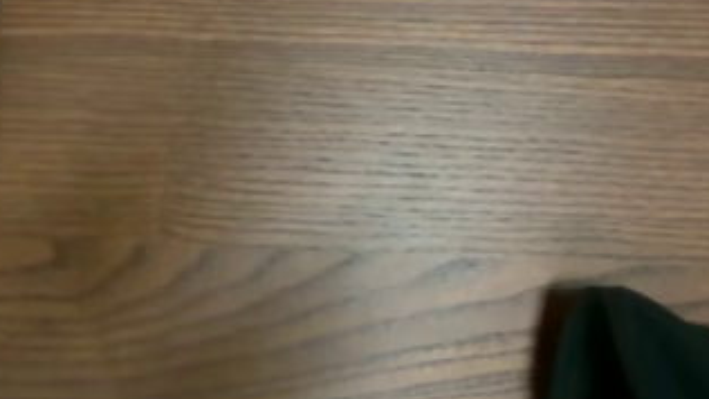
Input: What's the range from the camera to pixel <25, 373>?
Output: Roughly 30.6cm.
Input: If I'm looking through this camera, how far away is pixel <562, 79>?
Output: Roughly 33.9cm.
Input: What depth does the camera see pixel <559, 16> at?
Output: Roughly 34.0cm.
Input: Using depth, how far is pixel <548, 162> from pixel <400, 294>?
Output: Roughly 8.9cm.
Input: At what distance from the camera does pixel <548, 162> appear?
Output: Roughly 33.7cm.
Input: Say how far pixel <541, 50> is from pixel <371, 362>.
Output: Roughly 15.8cm.
